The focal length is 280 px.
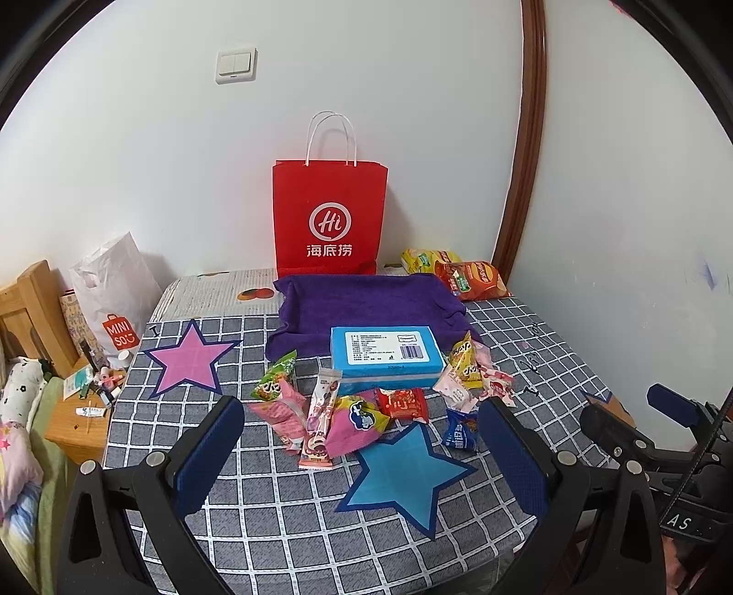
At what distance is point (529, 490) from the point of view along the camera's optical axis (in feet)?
0.21

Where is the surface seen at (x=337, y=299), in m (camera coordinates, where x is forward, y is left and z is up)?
(0.585, 0.050, 0.039)

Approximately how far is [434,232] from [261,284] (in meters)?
0.49

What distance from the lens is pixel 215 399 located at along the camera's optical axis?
352 millimetres

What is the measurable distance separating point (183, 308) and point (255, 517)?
457 millimetres

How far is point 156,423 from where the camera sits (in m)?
0.29

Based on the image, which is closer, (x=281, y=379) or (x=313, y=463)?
(x=313, y=463)

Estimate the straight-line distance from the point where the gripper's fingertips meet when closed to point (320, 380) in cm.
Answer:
17.1

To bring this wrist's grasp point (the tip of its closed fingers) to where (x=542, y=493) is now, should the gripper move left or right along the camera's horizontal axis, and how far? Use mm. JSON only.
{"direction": "right", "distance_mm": 52}

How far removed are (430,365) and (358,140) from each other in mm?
524

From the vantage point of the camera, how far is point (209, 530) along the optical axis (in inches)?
7.95

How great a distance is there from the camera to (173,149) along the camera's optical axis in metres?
0.45

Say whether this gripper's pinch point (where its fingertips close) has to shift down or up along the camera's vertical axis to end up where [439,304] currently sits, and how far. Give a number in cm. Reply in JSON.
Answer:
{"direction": "up", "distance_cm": 6.4}

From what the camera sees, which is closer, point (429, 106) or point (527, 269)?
point (429, 106)

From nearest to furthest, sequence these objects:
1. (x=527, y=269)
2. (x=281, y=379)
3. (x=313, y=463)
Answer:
(x=313, y=463), (x=281, y=379), (x=527, y=269)

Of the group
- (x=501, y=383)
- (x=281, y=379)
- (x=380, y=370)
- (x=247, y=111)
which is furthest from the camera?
(x=247, y=111)

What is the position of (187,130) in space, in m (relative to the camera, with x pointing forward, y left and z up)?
(0.431, 0.386, 0.416)

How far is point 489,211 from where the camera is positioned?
0.76 meters

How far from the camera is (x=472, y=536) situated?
8.82 inches

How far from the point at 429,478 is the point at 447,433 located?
0.220 feet

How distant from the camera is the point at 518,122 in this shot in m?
0.60

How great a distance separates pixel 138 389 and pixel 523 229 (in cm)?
104.6

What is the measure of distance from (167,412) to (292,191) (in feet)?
1.43

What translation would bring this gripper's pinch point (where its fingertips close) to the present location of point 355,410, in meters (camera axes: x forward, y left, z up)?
(0.168, 0.006, -0.067)

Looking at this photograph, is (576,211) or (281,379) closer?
(281,379)

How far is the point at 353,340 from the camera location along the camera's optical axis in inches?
15.79

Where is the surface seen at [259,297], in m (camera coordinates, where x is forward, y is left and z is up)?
(0.580, 0.218, 0.045)
